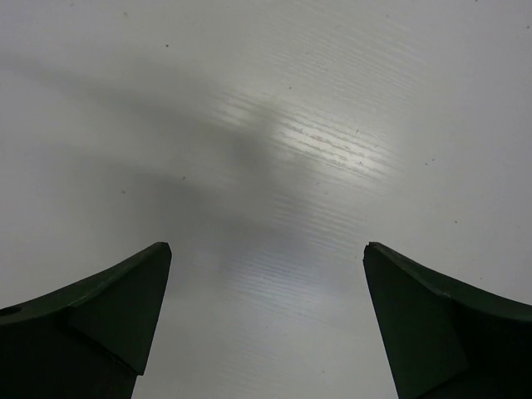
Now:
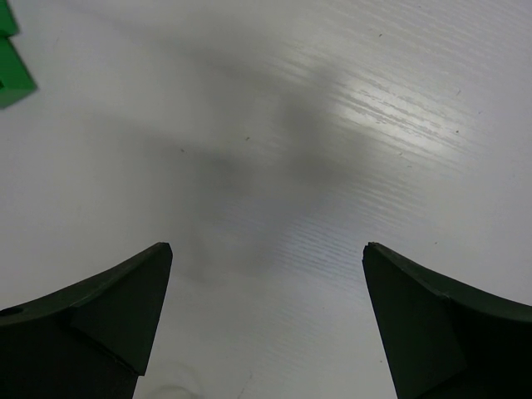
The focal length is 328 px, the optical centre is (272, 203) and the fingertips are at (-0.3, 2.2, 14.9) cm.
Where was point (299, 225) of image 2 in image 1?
[241, 251]
